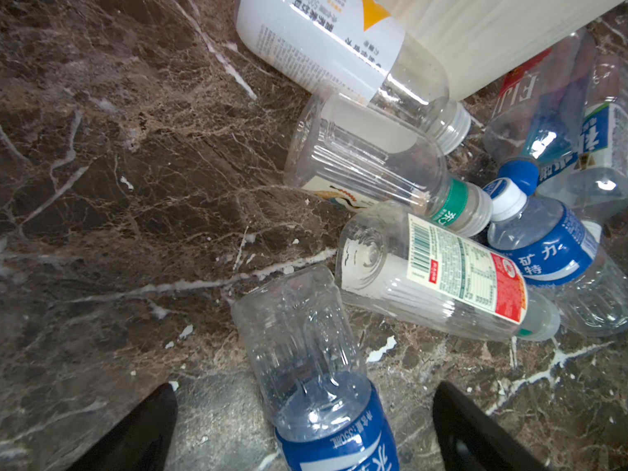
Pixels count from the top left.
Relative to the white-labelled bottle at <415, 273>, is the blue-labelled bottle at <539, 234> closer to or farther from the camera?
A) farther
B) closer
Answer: A)
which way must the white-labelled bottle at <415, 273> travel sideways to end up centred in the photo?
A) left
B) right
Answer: A)
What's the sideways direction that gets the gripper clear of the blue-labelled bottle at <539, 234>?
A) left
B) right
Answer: A)
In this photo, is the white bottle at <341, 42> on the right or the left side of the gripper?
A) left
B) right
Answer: B)
